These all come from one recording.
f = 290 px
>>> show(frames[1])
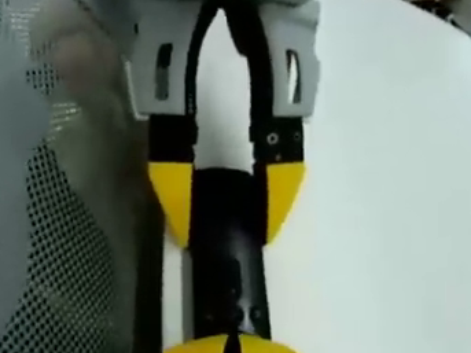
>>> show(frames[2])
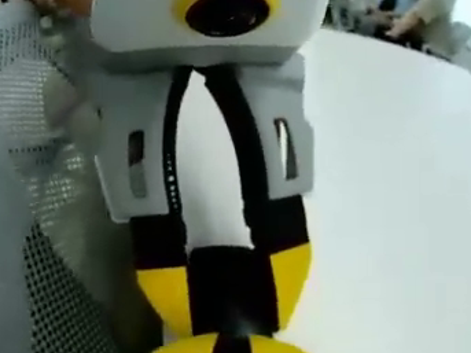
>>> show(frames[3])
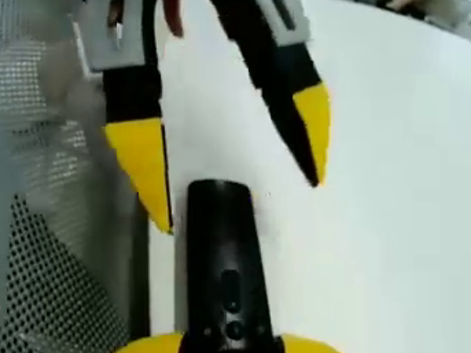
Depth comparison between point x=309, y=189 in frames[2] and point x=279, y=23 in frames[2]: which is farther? Point x=309, y=189 in frames[2]
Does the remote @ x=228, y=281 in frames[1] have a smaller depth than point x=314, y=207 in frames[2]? Yes
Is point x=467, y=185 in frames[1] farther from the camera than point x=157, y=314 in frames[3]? Yes
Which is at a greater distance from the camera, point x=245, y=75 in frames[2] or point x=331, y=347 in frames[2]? Point x=331, y=347 in frames[2]
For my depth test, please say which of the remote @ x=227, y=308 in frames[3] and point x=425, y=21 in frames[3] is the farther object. Point x=425, y=21 in frames[3]
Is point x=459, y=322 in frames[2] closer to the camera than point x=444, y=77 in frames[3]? Yes
